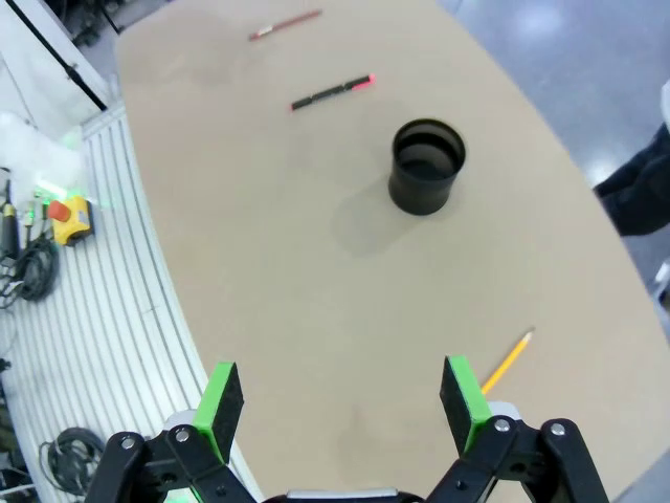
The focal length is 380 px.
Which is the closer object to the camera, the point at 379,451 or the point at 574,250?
the point at 379,451

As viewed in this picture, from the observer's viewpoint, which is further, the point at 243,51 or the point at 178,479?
the point at 243,51

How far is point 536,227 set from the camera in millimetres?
465

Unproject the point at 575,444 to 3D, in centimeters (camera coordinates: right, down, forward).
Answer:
(7.2, 5.5, 8.9)

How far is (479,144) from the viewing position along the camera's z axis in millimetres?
501

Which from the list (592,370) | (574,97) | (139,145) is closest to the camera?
(592,370)

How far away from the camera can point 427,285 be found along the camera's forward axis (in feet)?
1.514

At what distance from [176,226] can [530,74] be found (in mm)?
1891

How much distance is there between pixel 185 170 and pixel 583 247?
58.9 cm

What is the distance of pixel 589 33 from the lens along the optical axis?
1669 mm

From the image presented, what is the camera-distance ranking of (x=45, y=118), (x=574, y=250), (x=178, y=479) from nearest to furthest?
(x=178, y=479)
(x=574, y=250)
(x=45, y=118)

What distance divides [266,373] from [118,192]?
52.4cm

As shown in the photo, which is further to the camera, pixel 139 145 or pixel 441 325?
pixel 139 145

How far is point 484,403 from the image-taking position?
0.118 m

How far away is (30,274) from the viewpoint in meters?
0.646

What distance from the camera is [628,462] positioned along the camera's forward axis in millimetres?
369

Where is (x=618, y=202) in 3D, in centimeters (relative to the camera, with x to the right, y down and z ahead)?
(87.0, -18.5, 93.0)

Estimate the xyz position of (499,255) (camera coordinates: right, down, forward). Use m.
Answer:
(0.213, -0.010, 0.462)

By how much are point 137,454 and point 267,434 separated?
0.378 m

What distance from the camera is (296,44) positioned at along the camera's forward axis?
57.6 cm

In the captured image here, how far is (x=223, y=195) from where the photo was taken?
1.697ft

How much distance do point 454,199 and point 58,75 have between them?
6.027 ft

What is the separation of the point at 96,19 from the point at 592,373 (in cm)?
329.7
